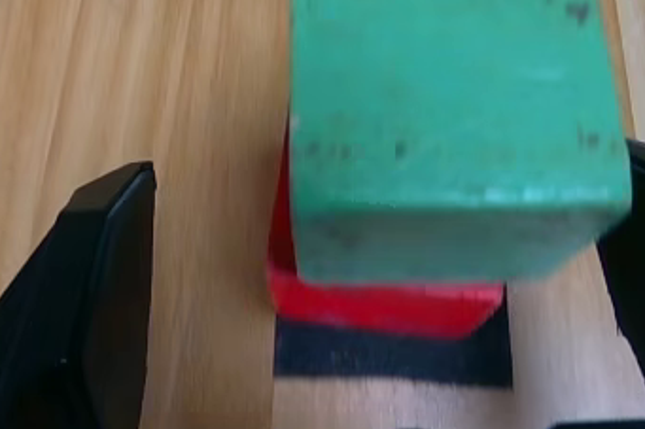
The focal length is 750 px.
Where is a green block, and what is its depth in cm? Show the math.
Position in the image: (449, 93)
Edges: (288, 107), (621, 107)
Span in pixels = 621 − 288 = 333 px
True span ≈ 4.0 cm
Depth = focal length × true span ÷ span in pixels = 750 × 4.0 ÷ 333 = 9.0 cm
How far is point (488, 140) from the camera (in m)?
0.09
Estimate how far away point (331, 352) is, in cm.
15.7
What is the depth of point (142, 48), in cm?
18.9
